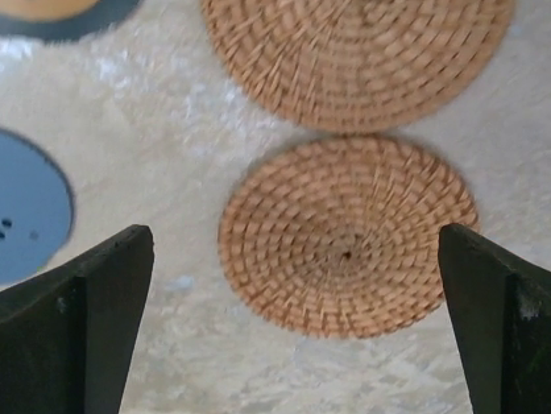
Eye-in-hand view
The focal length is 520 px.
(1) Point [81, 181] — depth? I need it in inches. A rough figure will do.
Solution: 8 inches
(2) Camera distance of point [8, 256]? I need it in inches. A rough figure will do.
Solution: 9 inches
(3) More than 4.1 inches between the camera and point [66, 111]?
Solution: yes
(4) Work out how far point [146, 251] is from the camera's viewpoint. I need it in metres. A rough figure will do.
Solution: 0.15 metres
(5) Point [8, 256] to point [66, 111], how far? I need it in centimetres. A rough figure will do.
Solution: 8 centimetres
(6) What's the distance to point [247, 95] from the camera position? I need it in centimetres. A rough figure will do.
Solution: 18 centimetres
